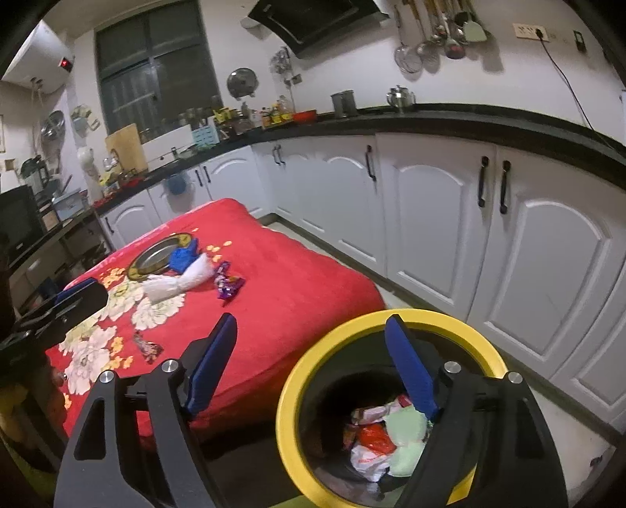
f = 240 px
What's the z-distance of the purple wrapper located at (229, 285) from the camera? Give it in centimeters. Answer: The depth is 34.3 centimeters.
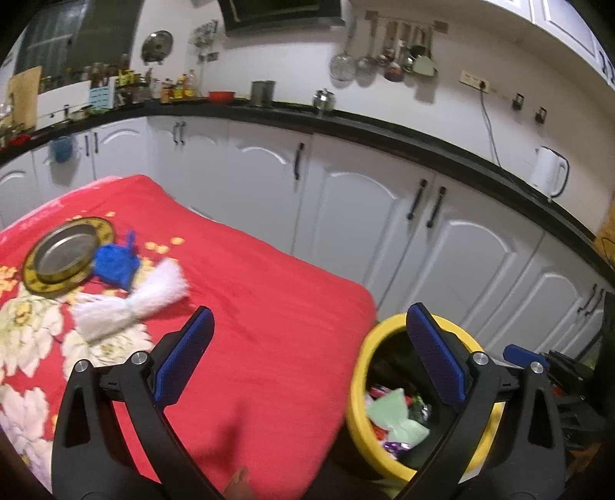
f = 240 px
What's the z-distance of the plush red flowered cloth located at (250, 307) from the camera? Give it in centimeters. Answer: The depth is 25.1 centimeters.
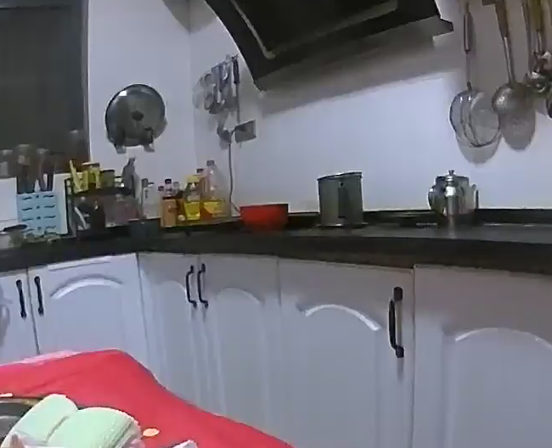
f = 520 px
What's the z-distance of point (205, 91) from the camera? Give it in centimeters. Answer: The depth is 247.6 centimeters.
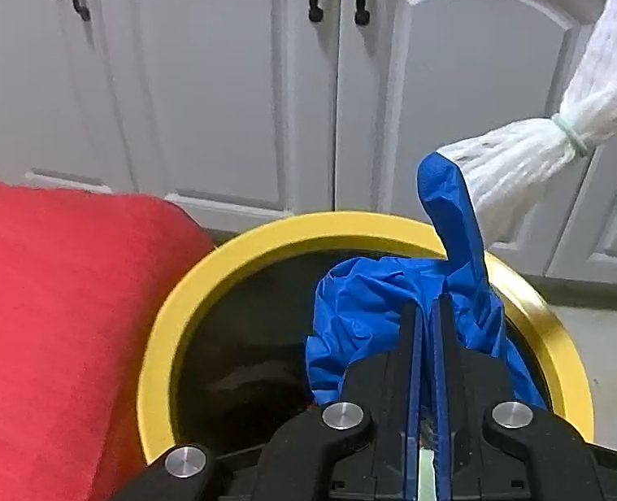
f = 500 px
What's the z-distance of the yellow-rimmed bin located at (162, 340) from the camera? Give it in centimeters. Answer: The depth is 28.4 centimeters.
